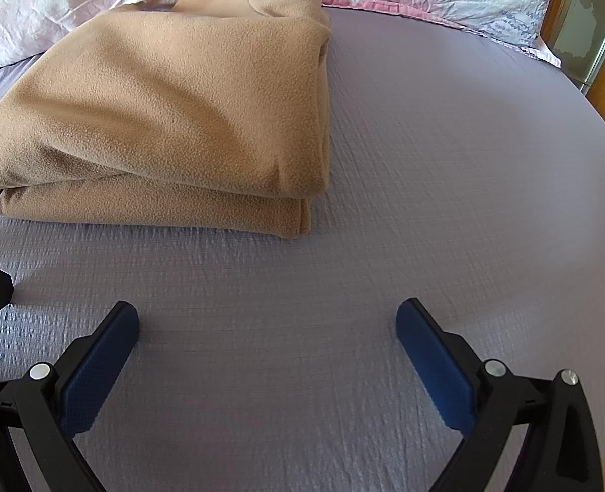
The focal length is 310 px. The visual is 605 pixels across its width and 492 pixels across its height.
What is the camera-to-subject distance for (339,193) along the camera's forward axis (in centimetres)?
14.7

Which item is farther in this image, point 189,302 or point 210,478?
point 189,302

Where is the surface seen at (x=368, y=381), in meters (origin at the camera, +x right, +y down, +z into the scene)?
(0.026, 0.051, 0.107)

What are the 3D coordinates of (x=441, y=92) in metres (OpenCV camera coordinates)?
(0.114, -0.116, 0.206)

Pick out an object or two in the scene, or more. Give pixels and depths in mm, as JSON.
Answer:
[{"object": "bed", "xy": [420, 191], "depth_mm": 153}]

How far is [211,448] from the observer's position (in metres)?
0.090

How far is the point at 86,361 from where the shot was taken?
6.7cm

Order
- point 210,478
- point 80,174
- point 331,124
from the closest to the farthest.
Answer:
point 210,478, point 80,174, point 331,124

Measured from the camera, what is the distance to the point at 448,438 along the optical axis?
0.097 metres

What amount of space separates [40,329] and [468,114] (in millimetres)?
295

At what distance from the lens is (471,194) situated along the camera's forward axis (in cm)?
15.6

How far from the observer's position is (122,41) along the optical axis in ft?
0.377

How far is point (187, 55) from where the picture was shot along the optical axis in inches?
4.14

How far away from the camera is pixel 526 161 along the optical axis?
0.180 m

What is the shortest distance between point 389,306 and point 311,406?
0.164 ft

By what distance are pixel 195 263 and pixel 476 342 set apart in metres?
0.126

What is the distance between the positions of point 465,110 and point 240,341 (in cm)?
22.1

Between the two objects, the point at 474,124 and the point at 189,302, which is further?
the point at 474,124
